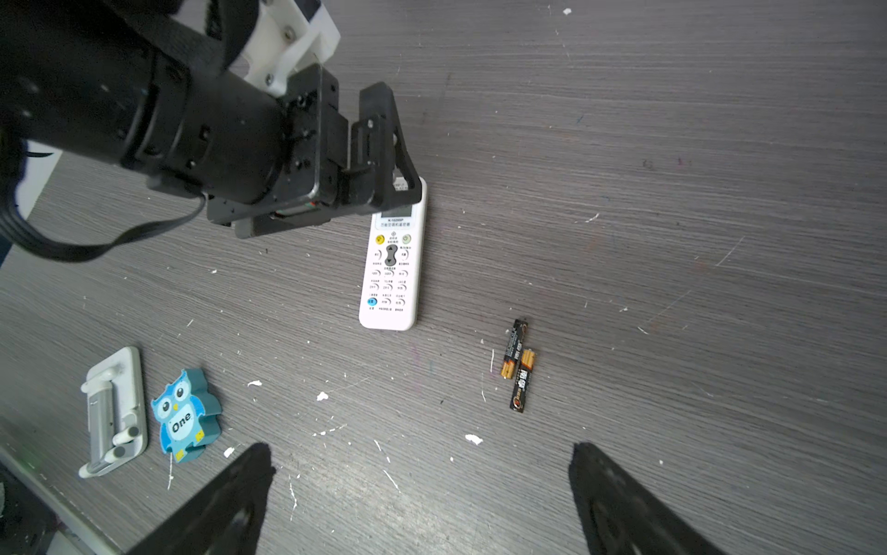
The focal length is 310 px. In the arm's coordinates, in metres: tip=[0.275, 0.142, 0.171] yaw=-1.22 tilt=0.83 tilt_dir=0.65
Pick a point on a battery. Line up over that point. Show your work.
Battery: pixel (525, 371)
Where the gripper would land: (483, 415)
Gap right in the picture ≈ 0.033 m
Gap up in the picture ≈ 0.030 m
Picture right, in the arm's axes = (cos(yaw), sin(yaw)) = (cos(-1.22), sin(-1.22)) = (0.344, -0.939)
Picture up, in the arm's axes = (-sin(yaw), cos(yaw)) = (0.939, 0.344)
Move = gap right · picture right + gap up · picture up = 0.033 · (0.344, -0.939) + 0.030 · (0.939, 0.344) = (0.040, -0.021) m
Goal = tip + move = (0.275, 0.142) + (0.040, -0.021) = (0.315, 0.121) m
Length of the move = √(0.040² + (-0.021)²) = 0.045 m
Lined up to begin with (within 0.02 m)? 0.045 ≥ 0.02, so no
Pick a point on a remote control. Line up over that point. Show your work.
Remote control: pixel (389, 299)
Where the gripper would land: (483, 415)
Gap right in the picture ≈ -0.070 m
Gap up in the picture ≈ 0.086 m
Picture right, in the arm's axes = (cos(yaw), sin(yaw)) = (cos(-1.22), sin(-1.22)) = (0.344, -0.939)
Picture up, in the arm's axes = (-sin(yaw), cos(yaw)) = (0.939, 0.344)
Move = gap right · picture right + gap up · picture up = -0.070 · (0.344, -0.939) + 0.086 · (0.939, 0.344) = (0.057, 0.095) m
Goal = tip + move = (0.275, 0.142) + (0.057, 0.095) = (0.332, 0.237) m
Length of the move = √(0.057² + 0.095²) = 0.111 m
Lined up to begin with (within 0.02 m)? 0.111 ≥ 0.02, so no
